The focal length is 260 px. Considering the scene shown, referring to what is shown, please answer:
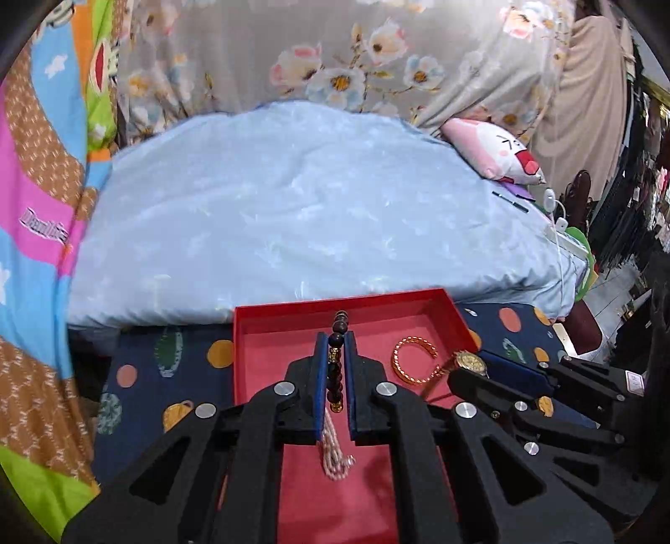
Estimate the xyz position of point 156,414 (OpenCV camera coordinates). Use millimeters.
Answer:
(-181, 145, 184)

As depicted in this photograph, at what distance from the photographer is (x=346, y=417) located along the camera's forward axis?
0.220 metres

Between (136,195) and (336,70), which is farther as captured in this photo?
(336,70)

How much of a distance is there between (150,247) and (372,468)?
1.219 feet

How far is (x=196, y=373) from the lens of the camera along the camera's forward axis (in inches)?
9.01

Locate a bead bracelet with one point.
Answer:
(336, 360)

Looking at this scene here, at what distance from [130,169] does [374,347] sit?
0.660m

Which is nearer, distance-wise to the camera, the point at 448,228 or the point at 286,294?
the point at 286,294

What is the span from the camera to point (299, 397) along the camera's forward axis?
8.0 cm

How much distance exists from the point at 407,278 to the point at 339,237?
0.359ft

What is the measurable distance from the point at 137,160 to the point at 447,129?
3.571 feet

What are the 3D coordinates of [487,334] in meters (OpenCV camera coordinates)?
(0.216, 0.090, 0.312)

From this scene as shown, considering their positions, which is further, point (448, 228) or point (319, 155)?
point (319, 155)

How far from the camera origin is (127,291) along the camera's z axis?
23.2cm

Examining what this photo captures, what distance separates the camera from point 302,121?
74.8cm

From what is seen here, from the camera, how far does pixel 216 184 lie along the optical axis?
0.422m

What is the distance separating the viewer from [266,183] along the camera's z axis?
445 mm

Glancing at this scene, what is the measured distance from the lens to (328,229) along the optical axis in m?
0.367
